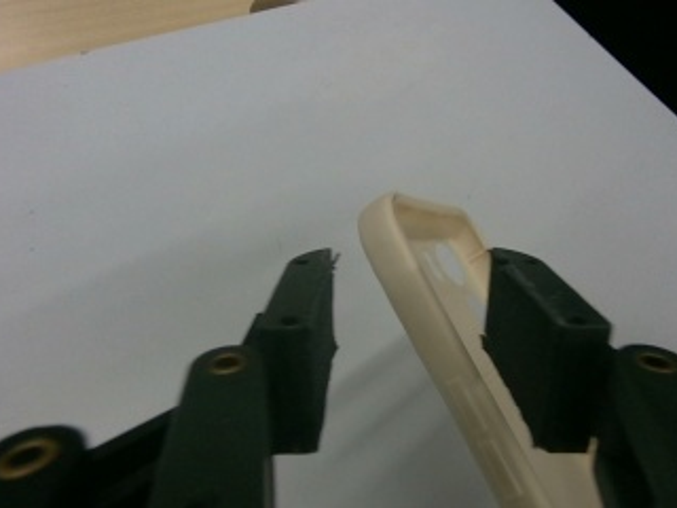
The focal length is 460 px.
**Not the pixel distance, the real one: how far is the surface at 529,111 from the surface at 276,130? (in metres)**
approx. 0.199 m

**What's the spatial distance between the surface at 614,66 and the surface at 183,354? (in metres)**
approx. 0.427 m

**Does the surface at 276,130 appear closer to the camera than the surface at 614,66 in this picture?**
yes

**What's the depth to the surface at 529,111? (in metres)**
approx. 0.346 m

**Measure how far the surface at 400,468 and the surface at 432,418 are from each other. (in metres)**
approx. 0.029 m

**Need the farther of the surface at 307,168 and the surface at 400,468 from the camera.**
the surface at 307,168

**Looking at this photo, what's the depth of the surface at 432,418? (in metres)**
approx. 0.225 m

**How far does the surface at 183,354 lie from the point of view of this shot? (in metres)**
approx. 0.216 m

